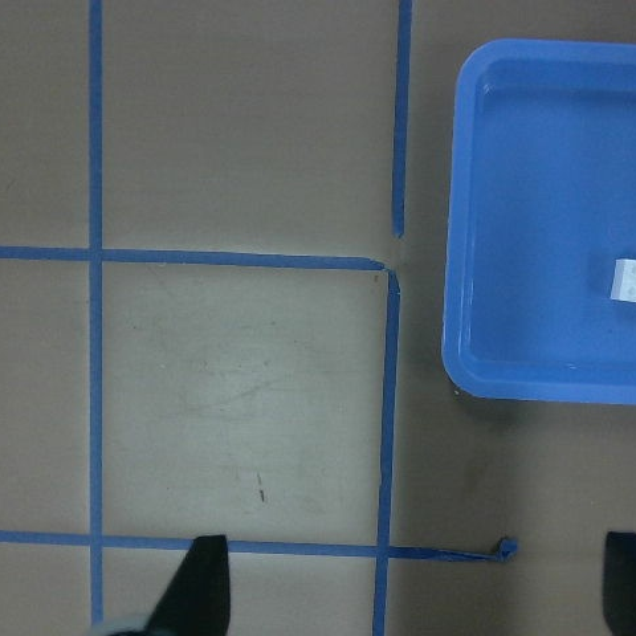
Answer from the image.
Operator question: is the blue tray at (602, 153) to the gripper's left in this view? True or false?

false

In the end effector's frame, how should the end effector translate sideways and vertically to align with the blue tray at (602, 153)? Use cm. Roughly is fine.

right 17 cm, up 15 cm

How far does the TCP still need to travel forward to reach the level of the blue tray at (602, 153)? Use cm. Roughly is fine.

34 cm

